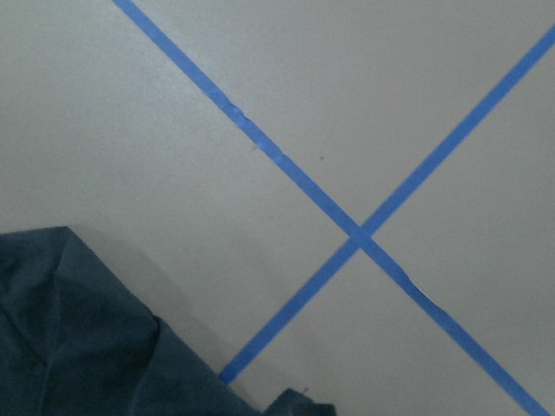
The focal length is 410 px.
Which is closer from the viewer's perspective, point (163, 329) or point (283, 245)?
point (163, 329)

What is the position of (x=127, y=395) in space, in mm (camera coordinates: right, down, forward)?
(-93, 116, 254)

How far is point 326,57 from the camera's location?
0.987 feet

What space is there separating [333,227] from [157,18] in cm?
20.4

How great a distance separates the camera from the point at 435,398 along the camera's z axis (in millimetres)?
266

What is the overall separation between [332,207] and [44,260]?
0.653ft

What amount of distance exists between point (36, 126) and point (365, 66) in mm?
243

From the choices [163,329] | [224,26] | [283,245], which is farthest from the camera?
[224,26]

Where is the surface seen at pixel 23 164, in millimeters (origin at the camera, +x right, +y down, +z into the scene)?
(-182, -31, 292)

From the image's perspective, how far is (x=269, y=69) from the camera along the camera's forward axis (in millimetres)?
300

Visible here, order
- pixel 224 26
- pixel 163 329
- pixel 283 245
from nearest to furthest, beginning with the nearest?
pixel 163 329 < pixel 283 245 < pixel 224 26

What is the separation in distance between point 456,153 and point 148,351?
0.246m

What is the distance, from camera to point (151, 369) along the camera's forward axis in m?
0.249

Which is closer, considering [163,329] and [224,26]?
[163,329]

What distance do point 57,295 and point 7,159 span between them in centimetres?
10.8

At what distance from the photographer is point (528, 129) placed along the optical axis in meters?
0.291

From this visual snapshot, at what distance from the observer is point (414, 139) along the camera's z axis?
29.1cm

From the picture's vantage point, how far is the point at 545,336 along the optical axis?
10.65 inches

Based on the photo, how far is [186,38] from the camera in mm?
305

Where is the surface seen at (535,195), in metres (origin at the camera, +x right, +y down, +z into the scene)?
(0.181, -0.009, 0.284)

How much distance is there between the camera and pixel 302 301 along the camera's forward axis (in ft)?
0.904

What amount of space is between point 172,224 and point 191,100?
92mm
